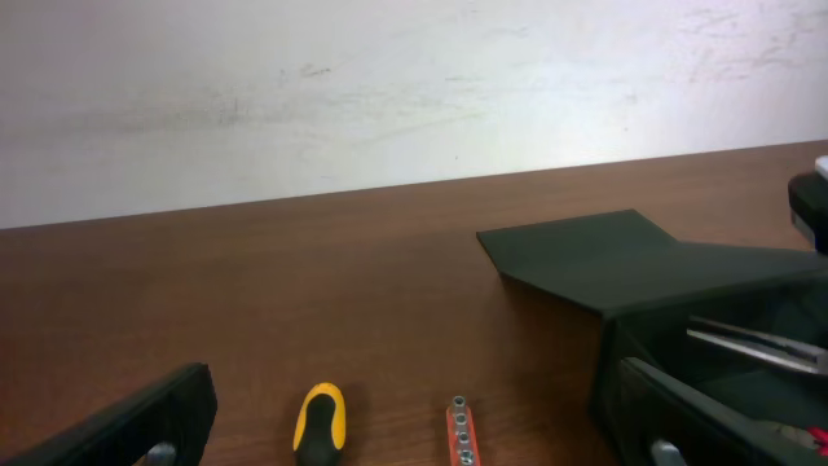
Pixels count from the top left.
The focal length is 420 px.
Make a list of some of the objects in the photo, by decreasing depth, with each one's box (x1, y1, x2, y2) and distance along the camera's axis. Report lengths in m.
1. yellow and black screwdriver: [294, 383, 345, 466]; 0.243 m
2. red tool with holes: [446, 396, 480, 466]; 0.240 m
3. dark green box: [477, 211, 828, 465]; 0.080 m

